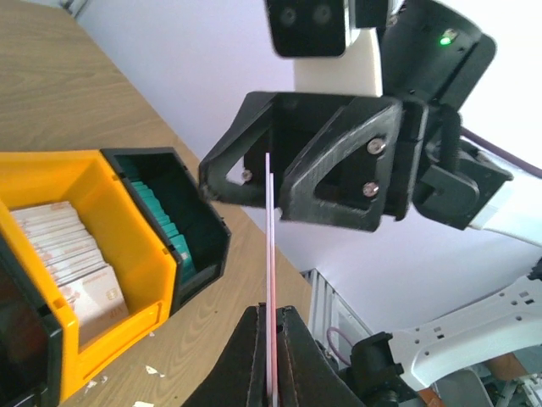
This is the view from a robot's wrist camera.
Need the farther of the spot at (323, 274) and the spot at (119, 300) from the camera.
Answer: spot at (323, 274)
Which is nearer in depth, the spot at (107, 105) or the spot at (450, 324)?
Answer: spot at (450, 324)
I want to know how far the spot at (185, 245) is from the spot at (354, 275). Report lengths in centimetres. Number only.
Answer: 45.6
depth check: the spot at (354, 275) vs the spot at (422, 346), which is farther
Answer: spot at (354, 275)
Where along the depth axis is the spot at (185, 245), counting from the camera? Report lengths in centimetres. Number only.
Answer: 44.5
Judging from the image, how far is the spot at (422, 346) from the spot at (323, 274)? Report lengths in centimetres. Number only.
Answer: 36.0
